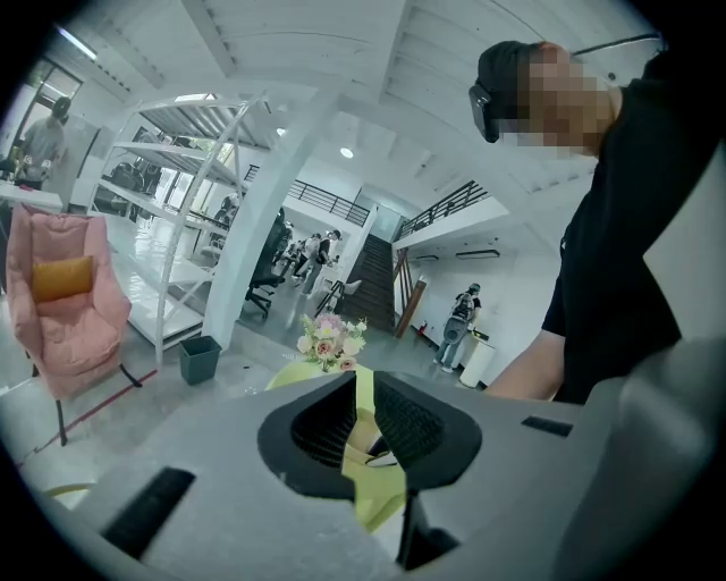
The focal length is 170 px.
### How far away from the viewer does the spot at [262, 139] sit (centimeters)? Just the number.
106.9

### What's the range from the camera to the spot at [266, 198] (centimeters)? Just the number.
112.1

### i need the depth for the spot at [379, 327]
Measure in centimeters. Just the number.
353.5

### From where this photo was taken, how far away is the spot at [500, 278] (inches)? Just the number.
111.7

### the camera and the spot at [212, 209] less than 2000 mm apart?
no

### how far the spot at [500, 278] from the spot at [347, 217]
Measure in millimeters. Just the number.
5669

